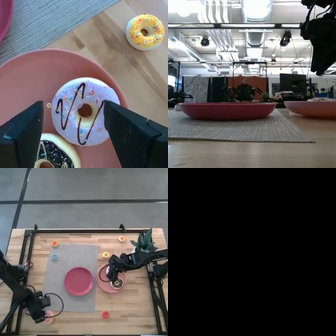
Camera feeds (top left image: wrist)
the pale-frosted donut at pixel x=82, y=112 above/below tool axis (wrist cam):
down by 4.1 cm
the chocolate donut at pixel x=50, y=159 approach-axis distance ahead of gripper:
3.5 cm
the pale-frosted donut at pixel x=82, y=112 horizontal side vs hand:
right
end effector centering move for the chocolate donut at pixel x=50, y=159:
left by 2.6 cm and down by 8.5 cm
